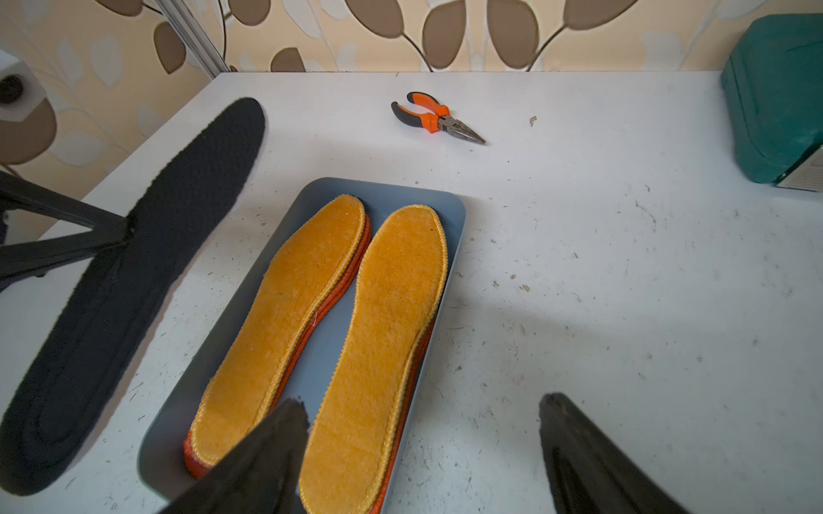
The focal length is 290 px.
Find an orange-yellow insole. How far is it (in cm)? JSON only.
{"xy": [401, 277], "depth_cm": 25.0}
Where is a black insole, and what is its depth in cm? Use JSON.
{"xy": [107, 316], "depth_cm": 16.1}
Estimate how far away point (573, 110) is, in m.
0.371
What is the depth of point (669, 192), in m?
0.283
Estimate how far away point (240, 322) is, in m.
0.266
